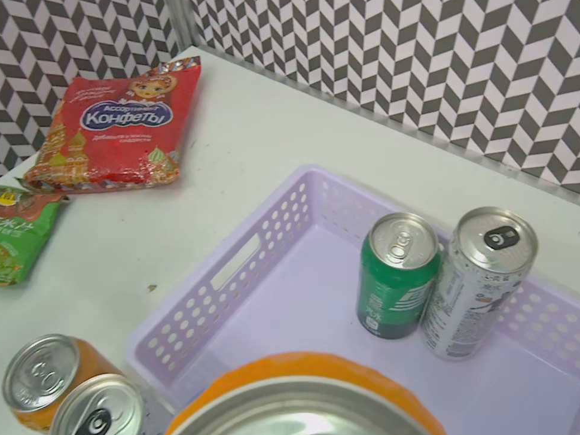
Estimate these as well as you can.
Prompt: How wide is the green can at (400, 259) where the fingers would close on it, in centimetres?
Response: roughly 5.8 centimetres

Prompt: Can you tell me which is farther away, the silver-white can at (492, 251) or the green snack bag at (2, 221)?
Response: The green snack bag is further away.

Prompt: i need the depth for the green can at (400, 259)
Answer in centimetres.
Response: About 31.2 centimetres.

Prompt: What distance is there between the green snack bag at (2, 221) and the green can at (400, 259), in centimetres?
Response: Around 46.2 centimetres, point to point.

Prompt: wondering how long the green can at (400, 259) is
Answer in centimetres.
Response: Probably 11.6 centimetres.

